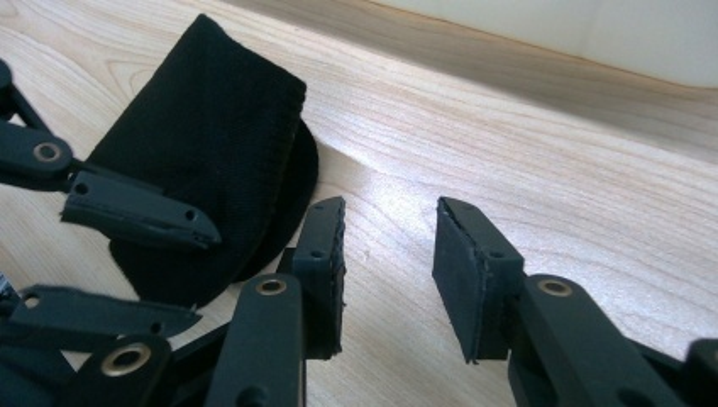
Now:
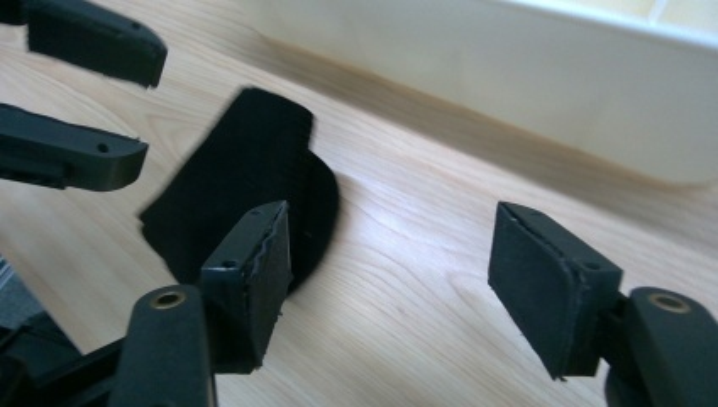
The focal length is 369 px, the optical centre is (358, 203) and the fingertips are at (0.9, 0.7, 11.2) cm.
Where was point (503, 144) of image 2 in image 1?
[493, 61]
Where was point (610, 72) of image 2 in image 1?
out of view
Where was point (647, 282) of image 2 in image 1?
[662, 209]
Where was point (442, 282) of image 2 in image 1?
[415, 219]
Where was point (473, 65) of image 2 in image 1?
out of view
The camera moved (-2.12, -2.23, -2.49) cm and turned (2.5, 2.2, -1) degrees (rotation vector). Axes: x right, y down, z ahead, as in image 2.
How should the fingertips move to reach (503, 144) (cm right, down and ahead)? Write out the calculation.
In image 1: (493, 61)
Lens distortion: small
Without the rotation = (493, 61) rotated by (-2.5, -2.2, 1) degrees = (477, 83)
Disparity in y = 83 - 144 = -61 px
Pixels from centre = 83 - 203 = -120 px
Depth = (focal length · move down - pixels from centre · move ahead) / disparity = (369 · (-2.23) - (-120) · (-2.49)) / (-61) = (-822.87 - 298.8) / (-61) = -1121.67 / (-61) = 18.4 cm
Right of the camera = (x - centre x) · depth / focal length = (503 - 358) · 18.4 / 369 = 7.2 cm
Down from the camera = (y - centre y) · depth / focal length = (144 - 203) · 18.4 / 369 = -2.9 cm
Offset = (right, down, depth) - fingertips = (7.2, -2.9, 18.4) - (0.9, 0.7, 11.2) = (6.3, -3.6, 7.2) cm
Would the fingertips close on that exact spot? no
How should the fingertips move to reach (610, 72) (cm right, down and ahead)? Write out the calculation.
In image 1: out of view, so can't triangulate
Depth ≈ 11.6 cm
Right of the camera = (x - centre x) · depth / focal length = (610 - 358) · 11.6 / 369 = 7.9 cm
Down from the camera = (y - centre y) · depth / focal length = (72 - 203) · 11.6 / 369 = -4.1 cm
Offset = (right, down, depth) - fingertips = (7.9, -4.1, 11.6) - (0.9, 0.7, 11.2) = (7.0, -4.8, 0.4) cm
Would the fingertips close on that exact spot? no
